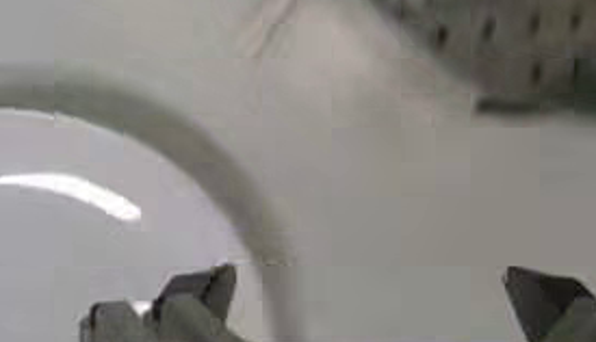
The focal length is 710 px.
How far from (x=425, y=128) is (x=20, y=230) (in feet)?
0.88

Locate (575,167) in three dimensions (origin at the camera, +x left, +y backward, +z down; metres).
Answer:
(-0.207, -0.518, -0.003)

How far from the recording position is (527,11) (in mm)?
336

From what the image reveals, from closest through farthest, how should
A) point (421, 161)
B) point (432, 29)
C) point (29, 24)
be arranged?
1. point (432, 29)
2. point (29, 24)
3. point (421, 161)

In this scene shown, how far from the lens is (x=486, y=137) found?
1.638 feet

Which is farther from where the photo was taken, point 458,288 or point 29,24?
point 458,288

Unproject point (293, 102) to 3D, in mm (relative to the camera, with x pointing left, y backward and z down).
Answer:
(2, -465, -45)

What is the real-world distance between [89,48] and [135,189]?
9.0 centimetres

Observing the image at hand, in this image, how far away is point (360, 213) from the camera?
0.49m

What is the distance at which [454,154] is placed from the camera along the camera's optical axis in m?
0.49

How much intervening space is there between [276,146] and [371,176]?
0.228ft

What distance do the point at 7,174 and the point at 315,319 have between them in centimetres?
21.6

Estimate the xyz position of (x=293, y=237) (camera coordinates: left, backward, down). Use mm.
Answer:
(2, -477, 43)

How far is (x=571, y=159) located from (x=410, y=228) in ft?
0.44

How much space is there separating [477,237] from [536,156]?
0.240ft

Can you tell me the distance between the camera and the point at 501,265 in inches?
20.23

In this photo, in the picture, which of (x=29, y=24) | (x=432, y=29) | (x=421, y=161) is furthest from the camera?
(x=421, y=161)

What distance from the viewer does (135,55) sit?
44.0 centimetres

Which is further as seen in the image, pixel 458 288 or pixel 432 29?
pixel 458 288

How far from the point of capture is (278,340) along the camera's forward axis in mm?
484

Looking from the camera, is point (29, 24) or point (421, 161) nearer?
point (29, 24)

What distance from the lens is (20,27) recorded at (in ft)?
1.39

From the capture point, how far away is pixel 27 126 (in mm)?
417
